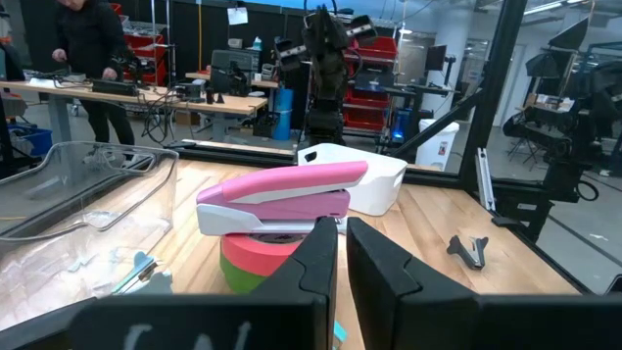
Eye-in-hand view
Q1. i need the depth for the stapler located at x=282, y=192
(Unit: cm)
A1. 30.5cm

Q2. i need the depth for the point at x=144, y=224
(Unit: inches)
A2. 18.1in

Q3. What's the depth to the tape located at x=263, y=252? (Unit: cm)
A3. 30.3cm

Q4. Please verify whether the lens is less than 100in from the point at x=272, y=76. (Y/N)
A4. N

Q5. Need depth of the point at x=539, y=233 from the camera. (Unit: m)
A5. 0.793m

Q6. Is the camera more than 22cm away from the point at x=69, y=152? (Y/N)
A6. Y

